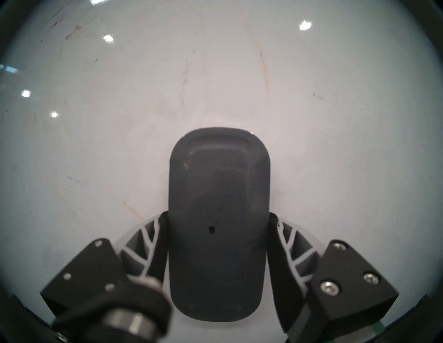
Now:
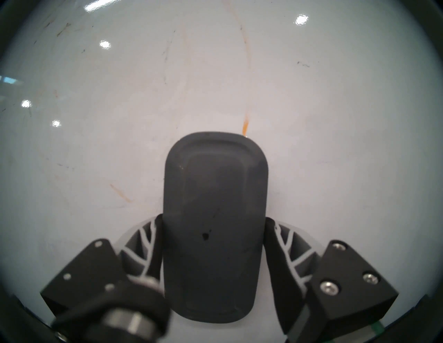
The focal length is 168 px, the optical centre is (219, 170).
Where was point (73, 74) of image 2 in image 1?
[87, 84]
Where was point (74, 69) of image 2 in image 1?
[88, 78]
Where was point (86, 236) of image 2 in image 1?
hidden
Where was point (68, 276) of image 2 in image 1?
on the gripper
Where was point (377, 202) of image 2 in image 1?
[373, 225]
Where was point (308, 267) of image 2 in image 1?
on the gripper
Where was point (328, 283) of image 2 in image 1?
on the gripper
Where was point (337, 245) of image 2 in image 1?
on the gripper
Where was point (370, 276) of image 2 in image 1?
on the gripper
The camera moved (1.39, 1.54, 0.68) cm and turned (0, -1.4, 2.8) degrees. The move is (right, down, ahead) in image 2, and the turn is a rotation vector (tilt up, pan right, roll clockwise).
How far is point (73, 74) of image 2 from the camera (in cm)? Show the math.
Same point in image 1: (87, 84)
Lens distortion: too large to triangulate
Depth by eye ≈ 11.2 cm
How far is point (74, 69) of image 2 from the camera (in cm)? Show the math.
Same point in image 1: (88, 78)
Lens distortion: too large to triangulate
Depth by eye ≈ 11.1 cm
